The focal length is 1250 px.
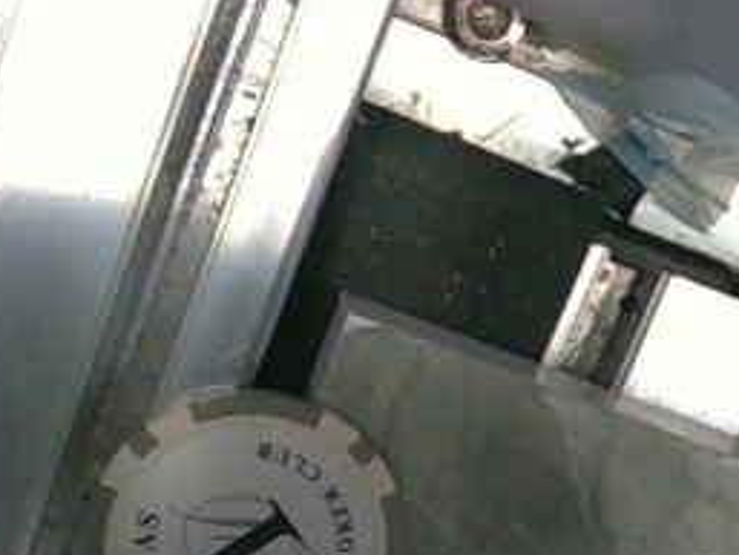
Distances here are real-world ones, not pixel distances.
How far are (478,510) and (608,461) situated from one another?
0.059 feet

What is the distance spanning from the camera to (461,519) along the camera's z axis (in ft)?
0.53

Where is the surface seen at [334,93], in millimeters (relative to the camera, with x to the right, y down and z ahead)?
(-4, -21, 149)

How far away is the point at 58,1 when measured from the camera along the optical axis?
145mm

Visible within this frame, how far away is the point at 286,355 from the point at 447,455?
0.03m

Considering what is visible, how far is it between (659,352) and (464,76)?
5.4 cm

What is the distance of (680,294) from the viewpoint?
17.6 centimetres

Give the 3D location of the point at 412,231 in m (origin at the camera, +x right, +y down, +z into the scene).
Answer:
(0.006, -0.006, 0.172)

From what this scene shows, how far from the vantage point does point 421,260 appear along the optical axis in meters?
0.17

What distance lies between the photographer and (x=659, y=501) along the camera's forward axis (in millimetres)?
161

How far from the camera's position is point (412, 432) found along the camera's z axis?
158 mm

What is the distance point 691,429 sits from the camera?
171mm

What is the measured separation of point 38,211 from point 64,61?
17 mm

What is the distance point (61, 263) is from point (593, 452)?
7.1 cm

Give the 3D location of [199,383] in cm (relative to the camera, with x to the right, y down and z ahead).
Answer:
(-2.1, 1.3, 15.4)

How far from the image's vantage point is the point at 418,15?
202mm

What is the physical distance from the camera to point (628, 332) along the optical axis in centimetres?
17.6

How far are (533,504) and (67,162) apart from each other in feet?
0.24
